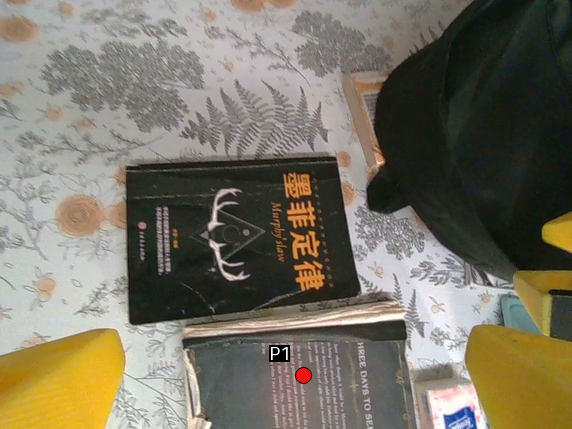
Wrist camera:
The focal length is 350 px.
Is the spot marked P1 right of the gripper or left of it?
right

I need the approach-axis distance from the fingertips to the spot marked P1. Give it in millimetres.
150 mm

